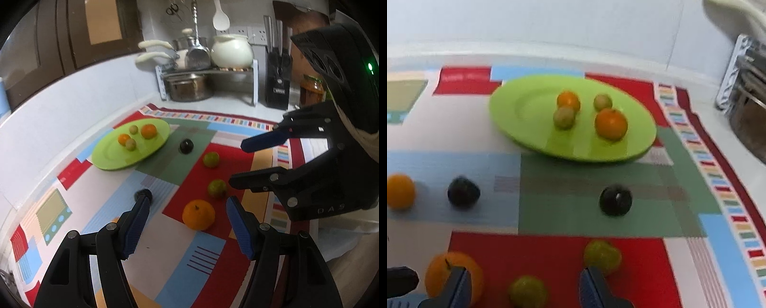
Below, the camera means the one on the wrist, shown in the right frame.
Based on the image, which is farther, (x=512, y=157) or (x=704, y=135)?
(x=704, y=135)

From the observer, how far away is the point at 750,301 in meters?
0.213

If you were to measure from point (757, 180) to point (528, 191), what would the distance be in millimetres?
335

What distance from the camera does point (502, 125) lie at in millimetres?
323

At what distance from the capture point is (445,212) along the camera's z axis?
9.16 inches

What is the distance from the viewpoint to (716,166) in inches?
14.85

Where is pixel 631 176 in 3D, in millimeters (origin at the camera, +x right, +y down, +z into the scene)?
(60, 24, 320)

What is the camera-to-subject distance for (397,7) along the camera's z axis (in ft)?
1.264

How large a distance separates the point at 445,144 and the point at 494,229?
136 mm

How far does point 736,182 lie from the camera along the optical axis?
35.8cm

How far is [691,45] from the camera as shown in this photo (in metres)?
0.499

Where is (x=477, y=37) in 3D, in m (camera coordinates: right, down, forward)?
(-0.157, -0.201, 0.448)

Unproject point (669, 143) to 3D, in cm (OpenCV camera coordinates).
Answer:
(12.9, -1.8, 39.6)

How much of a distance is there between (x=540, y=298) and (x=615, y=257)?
0.065 metres

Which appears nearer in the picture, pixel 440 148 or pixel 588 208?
pixel 588 208

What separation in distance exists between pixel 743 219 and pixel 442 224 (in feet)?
1.052

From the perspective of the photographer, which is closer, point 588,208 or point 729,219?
point 588,208

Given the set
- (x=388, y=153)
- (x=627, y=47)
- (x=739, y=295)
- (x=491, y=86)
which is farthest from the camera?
(x=627, y=47)

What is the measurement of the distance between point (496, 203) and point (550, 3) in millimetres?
343

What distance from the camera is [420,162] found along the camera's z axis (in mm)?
278

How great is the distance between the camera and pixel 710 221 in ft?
0.945

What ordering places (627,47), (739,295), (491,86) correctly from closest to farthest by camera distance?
(739,295), (491,86), (627,47)

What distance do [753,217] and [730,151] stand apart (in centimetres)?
14.4
